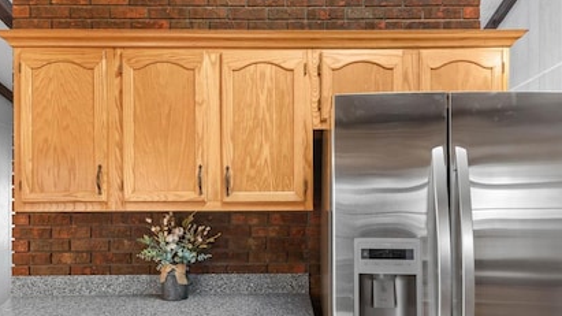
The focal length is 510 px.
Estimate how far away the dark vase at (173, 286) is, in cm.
250.8
